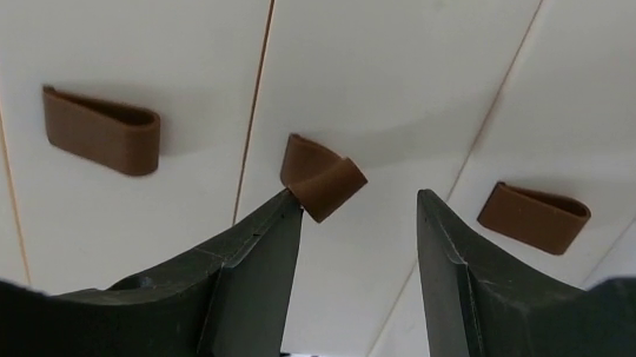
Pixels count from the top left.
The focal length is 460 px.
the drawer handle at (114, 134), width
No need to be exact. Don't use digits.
Two centimetres.
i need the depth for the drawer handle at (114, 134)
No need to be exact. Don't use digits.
Fourteen centimetres.
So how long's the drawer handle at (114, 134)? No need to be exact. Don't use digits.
Four centimetres.
